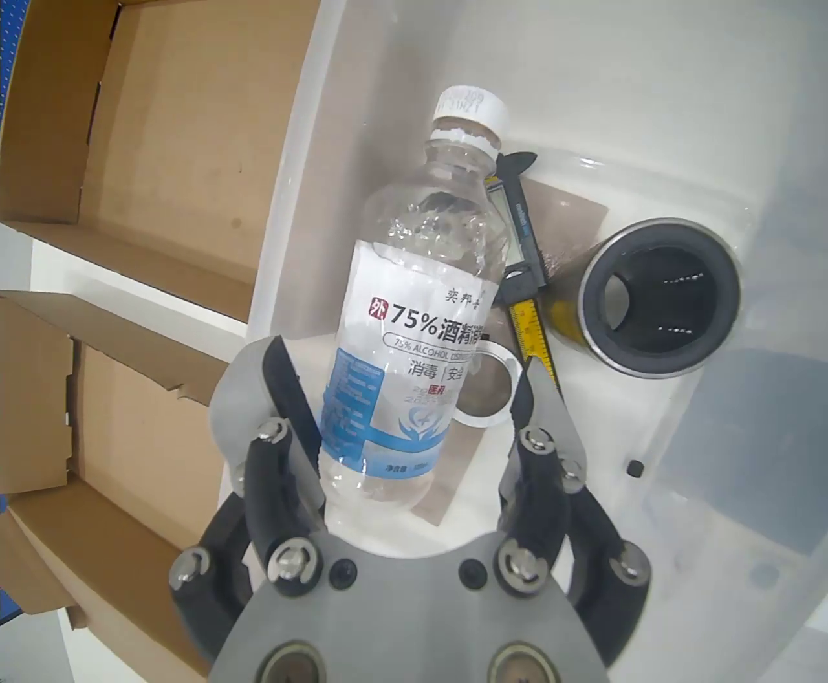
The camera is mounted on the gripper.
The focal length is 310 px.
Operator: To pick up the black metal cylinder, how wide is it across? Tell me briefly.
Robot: Around 5.2 cm across.
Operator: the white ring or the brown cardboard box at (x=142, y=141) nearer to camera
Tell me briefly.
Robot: Going with the white ring.
